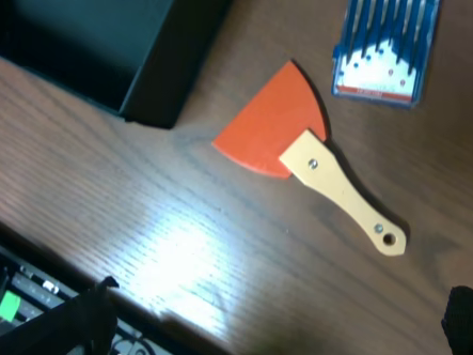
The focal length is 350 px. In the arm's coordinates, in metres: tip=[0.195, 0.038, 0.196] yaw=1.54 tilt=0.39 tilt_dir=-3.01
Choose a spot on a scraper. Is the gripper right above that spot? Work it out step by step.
Scraper: pixel (271, 140)
Spot straight below the gripper: (293, 217)
Error right in the image ≈ -0.018 m
Error up in the image ≈ 0.066 m
Image right, in the arm's axes = (cos(yaw), sin(yaw)) = (cos(1.54), sin(1.54)) = (0.031, 1.000)
Image up, in the arm's axes = (-sin(yaw), cos(yaw)) = (-1.000, 0.031)
Move = error right · image right + error up · image up = -0.018 · (0.031, 1.000) + 0.066 · (-1.000, 0.031) = (-0.067, -0.016) m
Target = tip + move = (0.195, 0.038) + (-0.067, -0.016) = (0.128, 0.022) m
Distance to move = √((-0.067)² + (-0.016)²) = 0.069 m
Lined up (within 0.02 m)? 0.069 ≥ 0.02, so no
